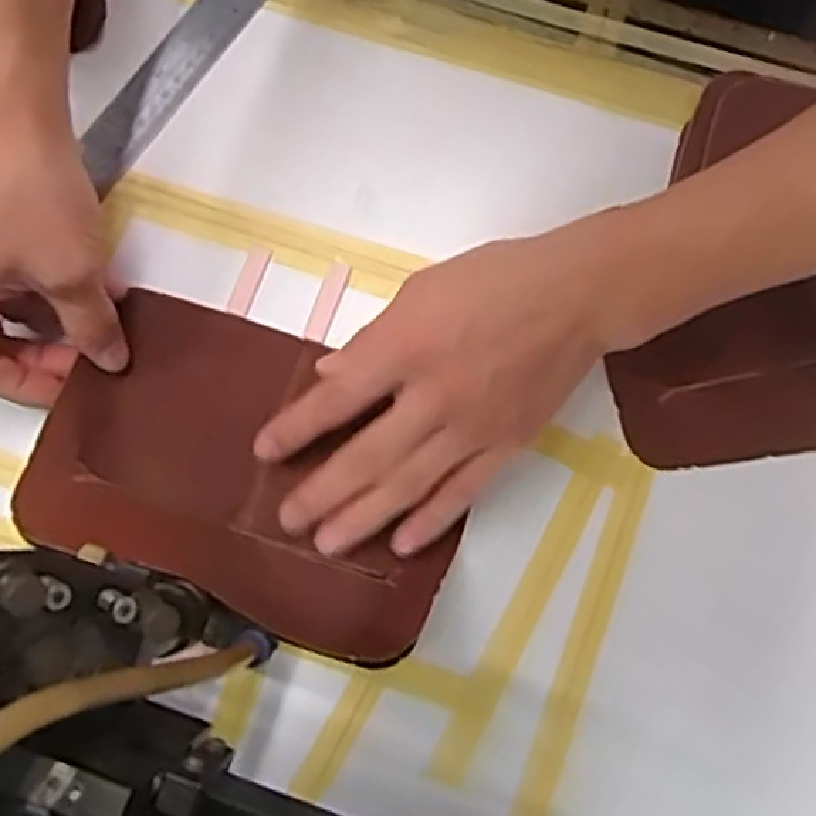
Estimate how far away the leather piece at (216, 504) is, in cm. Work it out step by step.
Opposite edges: (56, 398), (455, 552)
Actual size: about 19.7 cm
Size in pixels = sqrt((455 - 56)^2 + (552 - 398)^2) = 428 px
Focal length: about 890 px
Depth = focal length * actual size / size in pixels = 890 * 19.7 / 428 = 41.0 cm
